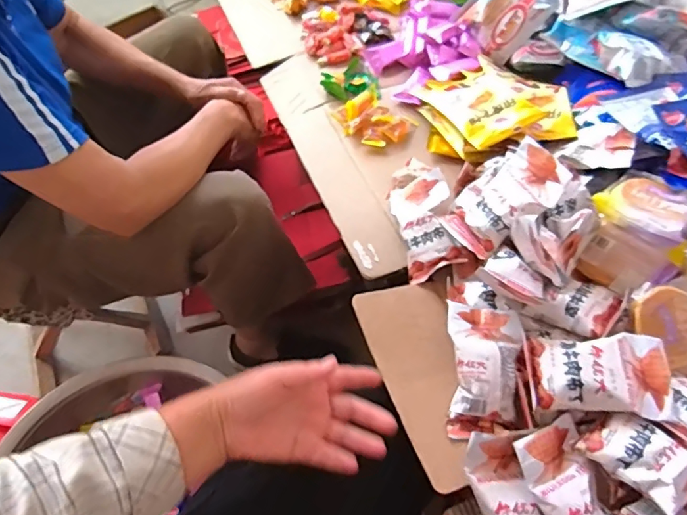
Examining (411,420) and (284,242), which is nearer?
(411,420)

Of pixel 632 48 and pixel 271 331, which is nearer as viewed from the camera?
pixel 632 48

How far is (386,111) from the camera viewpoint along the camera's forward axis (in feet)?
2.469

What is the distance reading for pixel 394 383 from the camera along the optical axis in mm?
513

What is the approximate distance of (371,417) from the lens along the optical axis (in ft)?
1.572

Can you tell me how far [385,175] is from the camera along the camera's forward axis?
713mm

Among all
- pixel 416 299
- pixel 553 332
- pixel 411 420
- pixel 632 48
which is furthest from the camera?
pixel 632 48

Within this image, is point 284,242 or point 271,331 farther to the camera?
point 271,331

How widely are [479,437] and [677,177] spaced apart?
1.303 feet

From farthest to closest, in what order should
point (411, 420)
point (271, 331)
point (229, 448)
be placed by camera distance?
point (271, 331) > point (411, 420) > point (229, 448)

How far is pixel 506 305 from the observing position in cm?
55.5

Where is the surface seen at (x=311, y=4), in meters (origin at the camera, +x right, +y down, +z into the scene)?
(-0.059, -0.472, 0.939)

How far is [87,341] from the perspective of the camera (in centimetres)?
107.3

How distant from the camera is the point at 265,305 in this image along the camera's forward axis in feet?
2.748

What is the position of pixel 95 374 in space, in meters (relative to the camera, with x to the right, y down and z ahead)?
(-0.439, 0.207, 0.892)

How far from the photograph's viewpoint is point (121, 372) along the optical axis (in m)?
0.911

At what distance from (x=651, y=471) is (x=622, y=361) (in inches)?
3.68

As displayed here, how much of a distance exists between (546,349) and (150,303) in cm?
85.0

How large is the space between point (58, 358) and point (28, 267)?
44.8 cm

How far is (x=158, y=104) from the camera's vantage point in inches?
34.87

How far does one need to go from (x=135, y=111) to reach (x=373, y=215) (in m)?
0.516

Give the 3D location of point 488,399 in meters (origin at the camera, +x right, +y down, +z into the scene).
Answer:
(0.141, 0.138, 0.489)

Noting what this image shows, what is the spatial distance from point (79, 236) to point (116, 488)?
40.2 cm
